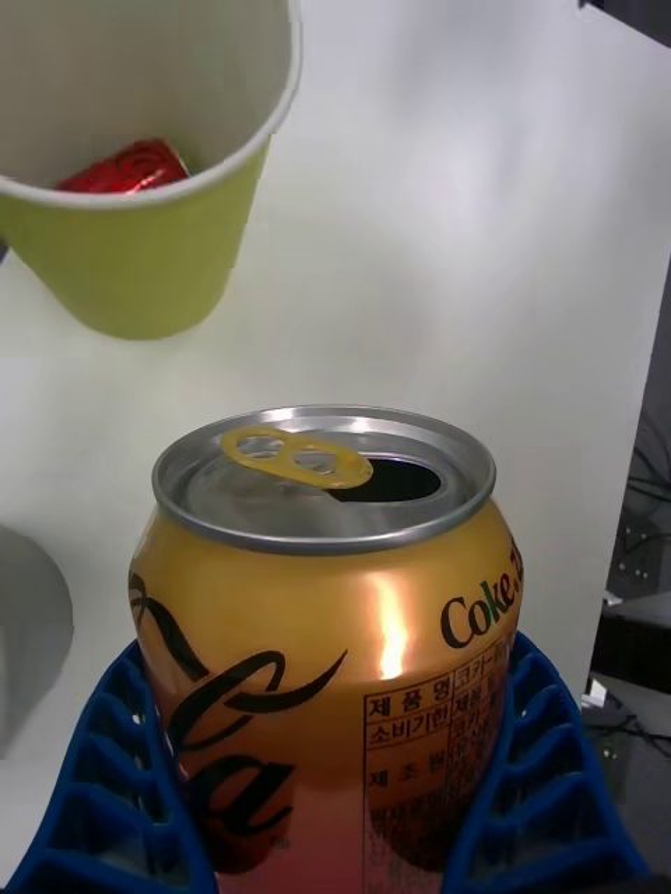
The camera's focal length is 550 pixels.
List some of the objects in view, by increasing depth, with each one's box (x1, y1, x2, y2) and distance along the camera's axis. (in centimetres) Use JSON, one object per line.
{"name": "green paper cup", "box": [0, 0, 301, 338], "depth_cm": 39.5}
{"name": "red foil wrapper", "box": [57, 140, 189, 194], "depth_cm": 43.5}

